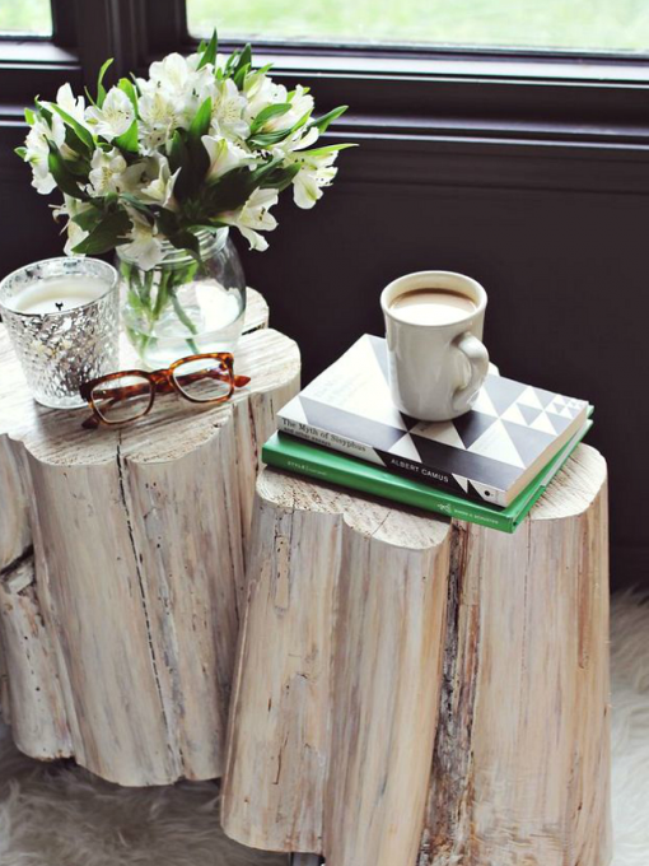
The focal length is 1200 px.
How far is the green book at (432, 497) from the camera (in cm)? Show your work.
Endpoints: (261, 456), (582, 441)
Physical size ≈ 28.8 cm
Apparent size = sqrt((582 - 261)^2 + (456 - 441)^2) = 321 px
Depth = focal length * physical size / apparent size = 1200 * 28.8 / 321 = 107.7 cm
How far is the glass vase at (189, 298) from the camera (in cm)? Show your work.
Endpoints: (121, 311), (246, 288)
Physical size ≈ 13.0 cm
Apparent size = sqrt((246 - 121)^2 + (311 - 288)^2) = 127 px
Depth = focal length * physical size / apparent size = 1200 * 13.0 / 127 = 122.8 cm
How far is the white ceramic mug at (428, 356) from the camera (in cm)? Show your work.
Endpoints: (434, 271), (434, 422)
Physical size ≈ 13.8 cm
Apparent size = 422 - 271 = 151 px
Depth = focal length * physical size / apparent size = 1200 * 13.8 / 151 = 109.7 cm
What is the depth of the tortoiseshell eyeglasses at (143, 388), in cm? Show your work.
Endpoints: (84, 422), (247, 384)
Physical size ≈ 17.1 cm
Apparent size = sqrt((247 - 84)^2 + (422 - 384)^2) = 167 px
Depth = focal length * physical size / apparent size = 1200 * 17.1 / 167 = 122.9 cm
